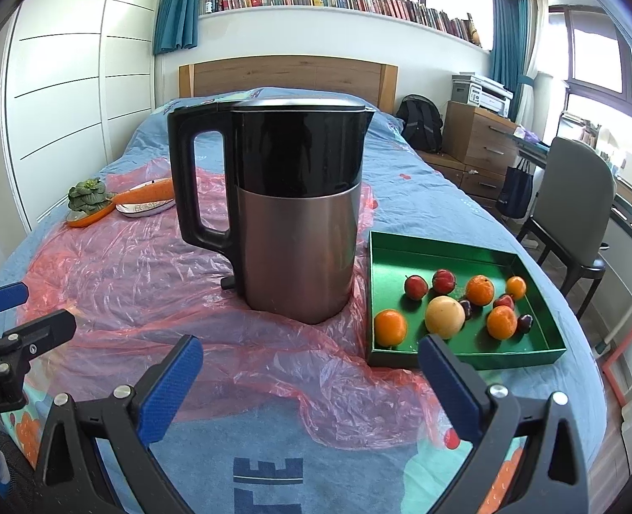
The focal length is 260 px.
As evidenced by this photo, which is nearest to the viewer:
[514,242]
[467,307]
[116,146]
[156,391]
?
[156,391]

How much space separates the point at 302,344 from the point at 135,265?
0.990 feet

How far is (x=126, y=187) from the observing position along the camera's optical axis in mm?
569

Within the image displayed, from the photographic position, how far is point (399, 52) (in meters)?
1.335

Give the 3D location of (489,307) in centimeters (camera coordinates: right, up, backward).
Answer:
(25.8, -7.3, -31.3)

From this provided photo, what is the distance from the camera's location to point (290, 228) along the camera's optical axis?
226 millimetres

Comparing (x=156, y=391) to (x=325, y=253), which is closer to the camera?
(x=156, y=391)

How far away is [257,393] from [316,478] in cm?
9.5

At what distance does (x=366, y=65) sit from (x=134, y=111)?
5.378 ft

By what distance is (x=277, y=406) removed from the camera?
0.200m

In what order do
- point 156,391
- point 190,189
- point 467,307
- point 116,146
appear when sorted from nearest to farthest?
point 156,391, point 190,189, point 467,307, point 116,146

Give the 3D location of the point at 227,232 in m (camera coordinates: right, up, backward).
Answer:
(-0.099, 0.027, -0.274)

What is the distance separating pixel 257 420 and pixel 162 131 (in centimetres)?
136.9

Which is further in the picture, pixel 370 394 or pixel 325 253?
pixel 325 253

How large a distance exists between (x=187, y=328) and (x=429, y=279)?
1.101 ft

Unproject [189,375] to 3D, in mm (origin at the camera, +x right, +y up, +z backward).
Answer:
(-53, -50, -91)

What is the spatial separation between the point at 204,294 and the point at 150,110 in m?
1.991

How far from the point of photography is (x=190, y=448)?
0.159m

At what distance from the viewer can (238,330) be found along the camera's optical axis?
264mm

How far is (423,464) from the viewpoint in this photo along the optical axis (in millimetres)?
156

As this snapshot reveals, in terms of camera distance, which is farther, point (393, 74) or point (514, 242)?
point (393, 74)

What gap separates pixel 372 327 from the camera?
25.4cm

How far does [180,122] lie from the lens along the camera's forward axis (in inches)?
7.05
